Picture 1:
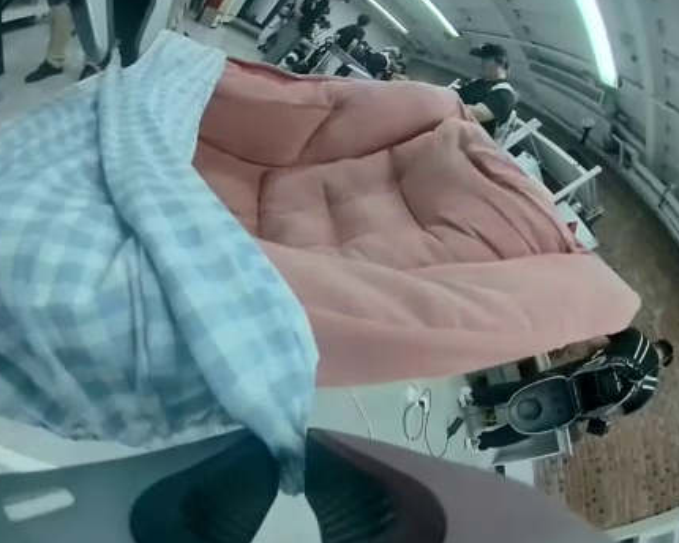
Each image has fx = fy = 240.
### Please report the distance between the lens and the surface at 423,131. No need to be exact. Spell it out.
twenty inches

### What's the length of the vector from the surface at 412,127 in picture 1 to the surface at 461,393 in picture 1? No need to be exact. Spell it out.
seventy-eight inches

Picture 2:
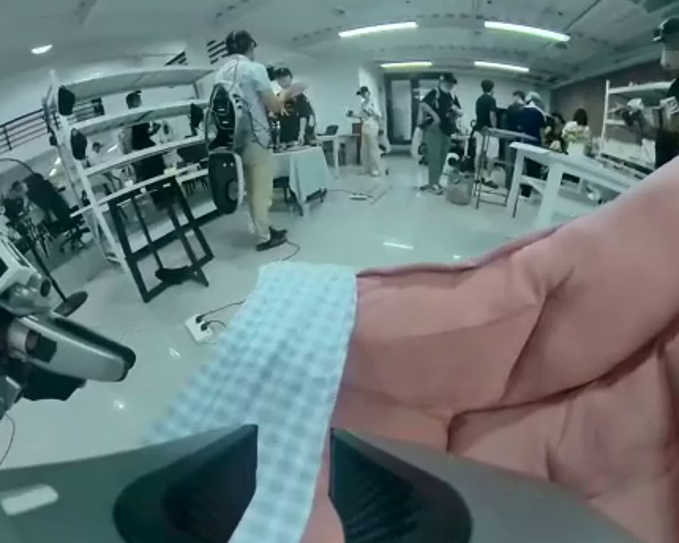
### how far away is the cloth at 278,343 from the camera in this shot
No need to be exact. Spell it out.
eleven inches

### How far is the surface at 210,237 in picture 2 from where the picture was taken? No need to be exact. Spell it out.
eighty-eight inches

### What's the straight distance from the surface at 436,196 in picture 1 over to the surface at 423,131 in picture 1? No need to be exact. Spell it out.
nine inches

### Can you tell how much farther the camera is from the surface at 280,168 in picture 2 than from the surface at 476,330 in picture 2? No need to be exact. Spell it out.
eighty-one inches

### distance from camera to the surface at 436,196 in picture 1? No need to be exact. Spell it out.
sixteen inches

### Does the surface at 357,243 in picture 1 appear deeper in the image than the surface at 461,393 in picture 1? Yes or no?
no

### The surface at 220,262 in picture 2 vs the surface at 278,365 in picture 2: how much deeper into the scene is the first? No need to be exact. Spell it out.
fifty-eight inches

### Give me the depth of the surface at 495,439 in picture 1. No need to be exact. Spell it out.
fifty-three inches

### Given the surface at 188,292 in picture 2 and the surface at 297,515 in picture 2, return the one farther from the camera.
the surface at 188,292 in picture 2

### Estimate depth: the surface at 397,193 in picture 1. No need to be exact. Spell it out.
eighteen inches

